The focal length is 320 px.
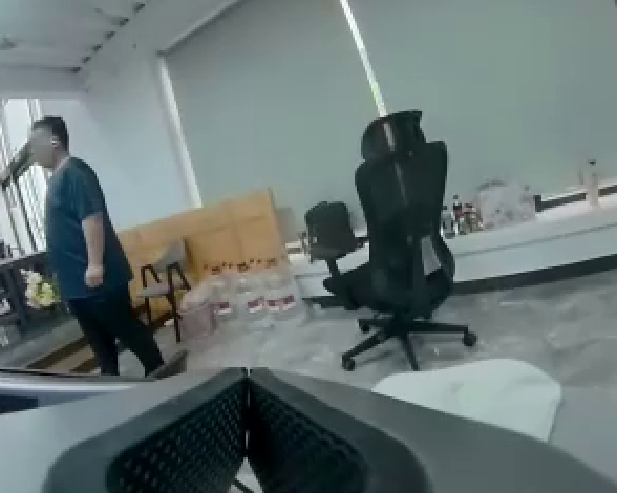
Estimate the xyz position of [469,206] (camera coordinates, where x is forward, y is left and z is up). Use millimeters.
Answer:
(1994, -1053, 241)

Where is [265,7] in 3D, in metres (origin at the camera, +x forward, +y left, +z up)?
(2.088, 0.277, 1.910)

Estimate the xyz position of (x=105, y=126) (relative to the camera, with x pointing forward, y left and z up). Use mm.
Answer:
(2837, 2202, 1307)

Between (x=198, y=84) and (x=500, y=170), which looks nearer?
(x=500, y=170)

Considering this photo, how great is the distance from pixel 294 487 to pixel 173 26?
313.4cm

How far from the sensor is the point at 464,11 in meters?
1.652

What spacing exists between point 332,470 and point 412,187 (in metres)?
1.293

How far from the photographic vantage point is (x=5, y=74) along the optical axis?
1893mm

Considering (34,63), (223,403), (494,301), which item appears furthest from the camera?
(34,63)

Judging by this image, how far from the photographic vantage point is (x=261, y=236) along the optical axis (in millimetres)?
2379

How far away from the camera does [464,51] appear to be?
1747 mm

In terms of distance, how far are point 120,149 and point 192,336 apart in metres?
2.110

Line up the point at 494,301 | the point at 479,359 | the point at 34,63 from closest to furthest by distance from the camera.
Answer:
the point at 479,359 → the point at 494,301 → the point at 34,63

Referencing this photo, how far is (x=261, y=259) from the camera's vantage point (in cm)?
234.1

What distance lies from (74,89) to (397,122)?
3.578 meters

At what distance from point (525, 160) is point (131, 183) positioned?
344.6 cm

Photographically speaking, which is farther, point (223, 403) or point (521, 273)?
point (521, 273)

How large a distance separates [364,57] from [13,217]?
658.8 cm

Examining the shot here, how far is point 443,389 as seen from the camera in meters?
0.644

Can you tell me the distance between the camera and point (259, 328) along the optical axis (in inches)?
92.67

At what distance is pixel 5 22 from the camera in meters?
1.371

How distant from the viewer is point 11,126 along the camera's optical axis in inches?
155.26
